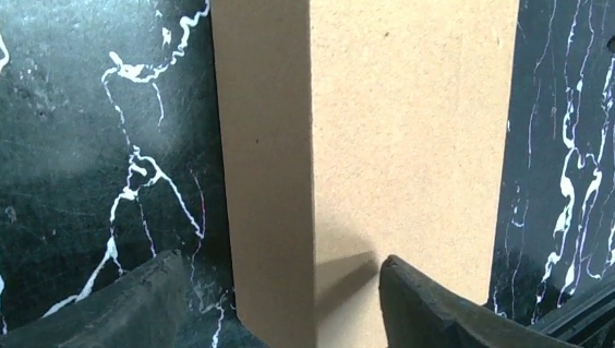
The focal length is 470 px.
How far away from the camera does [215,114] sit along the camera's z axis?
0.538ft

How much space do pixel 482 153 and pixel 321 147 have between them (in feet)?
0.245

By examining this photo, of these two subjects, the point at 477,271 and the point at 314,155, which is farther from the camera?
the point at 477,271

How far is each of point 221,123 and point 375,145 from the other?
5.5cm

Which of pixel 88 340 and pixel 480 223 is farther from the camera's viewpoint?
pixel 480 223

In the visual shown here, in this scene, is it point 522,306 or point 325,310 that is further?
point 522,306

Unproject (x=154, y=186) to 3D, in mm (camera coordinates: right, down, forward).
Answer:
(-51, 4, 156)

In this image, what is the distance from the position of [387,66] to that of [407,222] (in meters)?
0.051

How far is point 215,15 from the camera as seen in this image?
0.500ft

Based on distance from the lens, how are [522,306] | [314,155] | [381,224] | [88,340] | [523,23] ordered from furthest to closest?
[522,306], [523,23], [381,224], [314,155], [88,340]

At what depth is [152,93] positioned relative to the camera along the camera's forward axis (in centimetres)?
14.9

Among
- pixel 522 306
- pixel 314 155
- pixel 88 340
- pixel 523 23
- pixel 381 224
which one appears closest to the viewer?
pixel 88 340

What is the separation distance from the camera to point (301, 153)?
0.428ft

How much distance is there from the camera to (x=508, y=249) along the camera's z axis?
1.014ft

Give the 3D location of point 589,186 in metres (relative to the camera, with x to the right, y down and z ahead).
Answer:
(0.213, 0.010, 0.363)

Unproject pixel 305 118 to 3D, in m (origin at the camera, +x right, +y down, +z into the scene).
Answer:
(-0.001, -0.014, 0.126)

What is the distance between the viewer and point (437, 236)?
0.548ft

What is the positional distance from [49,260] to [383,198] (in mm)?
105

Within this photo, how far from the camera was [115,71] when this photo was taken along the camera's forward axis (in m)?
0.141

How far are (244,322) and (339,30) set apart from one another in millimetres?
114

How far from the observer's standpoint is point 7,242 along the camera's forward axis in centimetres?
13.2

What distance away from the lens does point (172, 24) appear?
0.490 ft

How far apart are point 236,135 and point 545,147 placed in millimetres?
234
